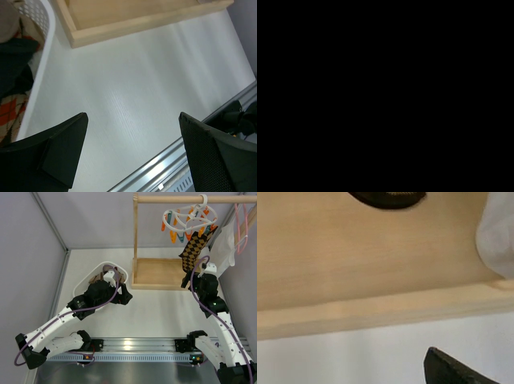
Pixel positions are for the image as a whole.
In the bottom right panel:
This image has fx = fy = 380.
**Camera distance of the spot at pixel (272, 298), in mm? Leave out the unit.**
385

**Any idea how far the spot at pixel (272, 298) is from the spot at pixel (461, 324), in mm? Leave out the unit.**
193

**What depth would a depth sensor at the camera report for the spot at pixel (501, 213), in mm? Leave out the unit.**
392

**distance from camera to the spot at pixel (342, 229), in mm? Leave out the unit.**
408

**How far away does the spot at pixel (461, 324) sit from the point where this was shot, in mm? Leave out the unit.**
377

